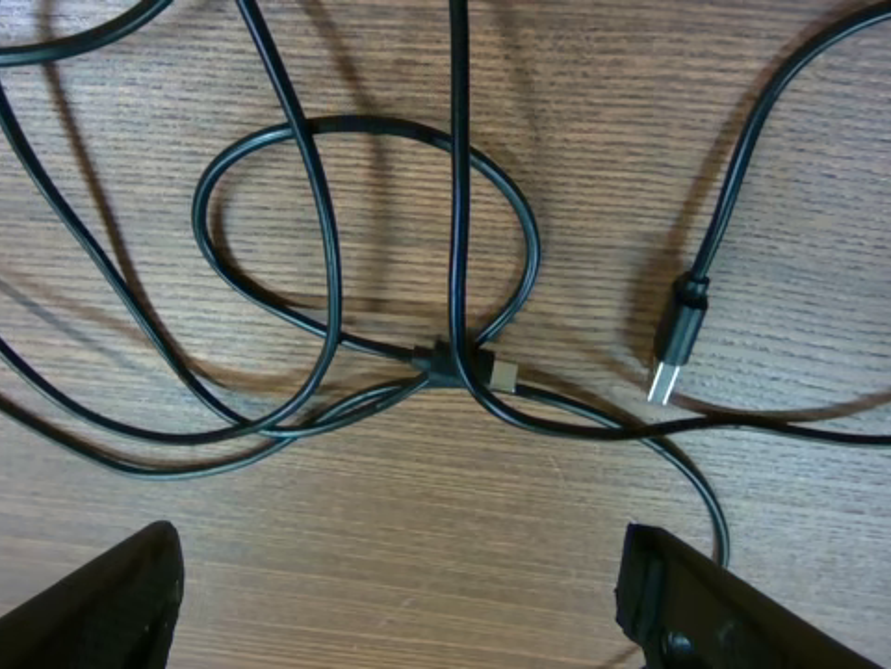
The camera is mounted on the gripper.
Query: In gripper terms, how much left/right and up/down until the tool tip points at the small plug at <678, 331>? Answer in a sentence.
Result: In the wrist camera view, aligning the jaws with the small plug at <678, 331> takes a move of 62 millimeters to the right and 14 millimeters up.
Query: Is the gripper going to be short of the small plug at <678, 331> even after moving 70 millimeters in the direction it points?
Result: no
